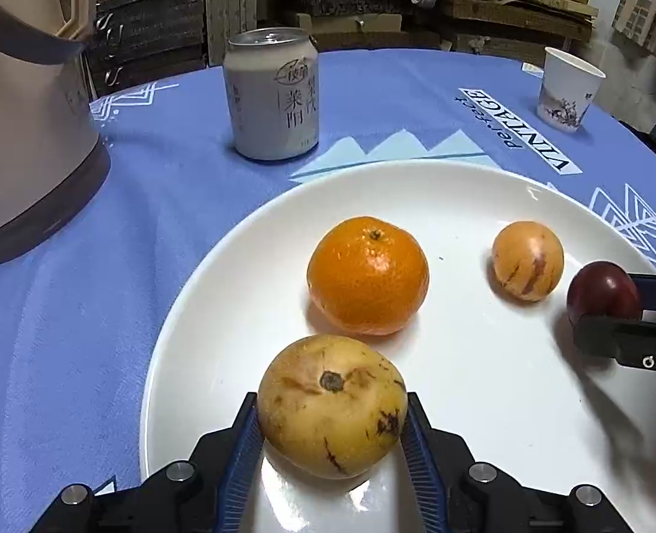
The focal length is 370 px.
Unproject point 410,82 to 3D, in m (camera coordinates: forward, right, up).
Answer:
(0.375, 0.091, 0.210)

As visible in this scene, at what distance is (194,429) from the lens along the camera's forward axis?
109 millimetres

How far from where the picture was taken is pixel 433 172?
193 mm

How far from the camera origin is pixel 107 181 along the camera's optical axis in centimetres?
25.7

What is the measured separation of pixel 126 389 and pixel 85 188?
0.178 meters

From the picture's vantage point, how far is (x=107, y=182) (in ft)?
0.843

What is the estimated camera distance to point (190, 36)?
3.111ft

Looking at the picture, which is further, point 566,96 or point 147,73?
point 147,73

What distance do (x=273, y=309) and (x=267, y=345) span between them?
0.016 meters

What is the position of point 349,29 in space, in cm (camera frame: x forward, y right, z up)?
(104.3, 6.6, 78.9)

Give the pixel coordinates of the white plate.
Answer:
[480,199]

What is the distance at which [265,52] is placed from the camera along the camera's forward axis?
20.2cm

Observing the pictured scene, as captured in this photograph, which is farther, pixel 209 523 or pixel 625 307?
pixel 625 307

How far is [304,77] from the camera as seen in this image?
0.719 ft

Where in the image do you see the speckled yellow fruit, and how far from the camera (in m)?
(332, 404), 0.094 m

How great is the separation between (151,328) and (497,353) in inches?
6.42

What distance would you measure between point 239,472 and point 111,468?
8.3 cm

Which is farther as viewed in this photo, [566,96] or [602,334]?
[566,96]

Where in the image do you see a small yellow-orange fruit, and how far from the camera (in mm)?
(528, 259), 153 mm

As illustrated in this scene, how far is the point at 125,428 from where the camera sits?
131mm
